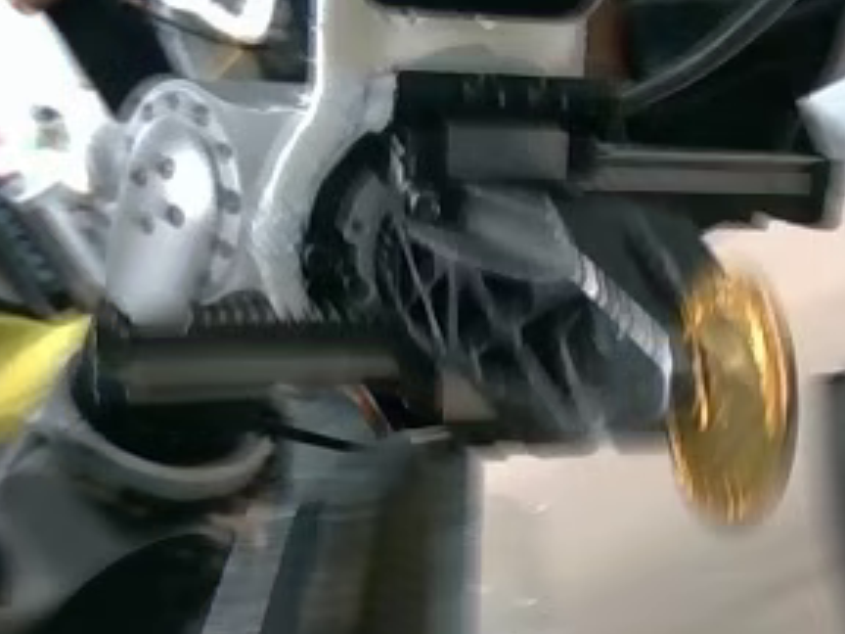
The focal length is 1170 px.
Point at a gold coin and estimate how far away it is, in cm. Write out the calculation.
Location: (734, 427)
Opposite edges: (722, 523), (749, 278)
Apparent size = √((749 − 722)² + (523 − 278)²) = 246 px
Real size ≈ 2.3 cm
Depth = focal length × real size / apparent size = 1170 × 2.3 / 246 = 10.9 cm
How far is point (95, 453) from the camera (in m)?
0.362
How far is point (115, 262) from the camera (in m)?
0.303
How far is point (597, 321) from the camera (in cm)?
12.3
